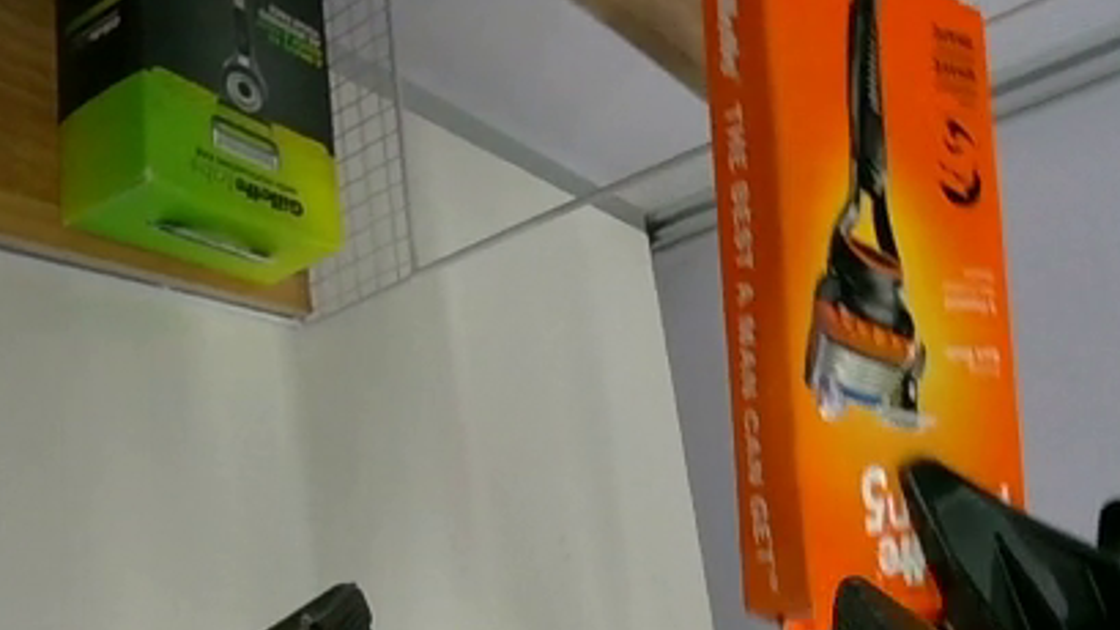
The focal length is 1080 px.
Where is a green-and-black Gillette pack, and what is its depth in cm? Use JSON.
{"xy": [193, 80], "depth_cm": 41.5}
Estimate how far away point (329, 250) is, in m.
0.47
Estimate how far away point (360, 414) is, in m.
0.55
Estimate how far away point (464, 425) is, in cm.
61.9
